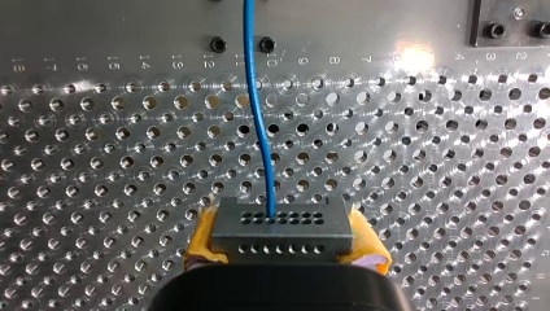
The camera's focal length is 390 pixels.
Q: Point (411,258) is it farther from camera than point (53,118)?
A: Yes.
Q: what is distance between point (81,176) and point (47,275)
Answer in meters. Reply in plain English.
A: The distance of point (81,176) from point (47,275) is about 0.085 m.
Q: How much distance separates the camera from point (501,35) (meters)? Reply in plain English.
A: The camera sees point (501,35) at a depth of 0.240 m.
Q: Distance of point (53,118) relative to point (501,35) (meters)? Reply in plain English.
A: The 3D distance between point (501,35) and point (53,118) comes to 0.289 m.
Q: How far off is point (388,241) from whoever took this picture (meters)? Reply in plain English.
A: The range from the camera to point (388,241) is 0.291 m.
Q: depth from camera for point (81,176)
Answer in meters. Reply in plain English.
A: Measured from the camera, point (81,176) is 0.270 m away.
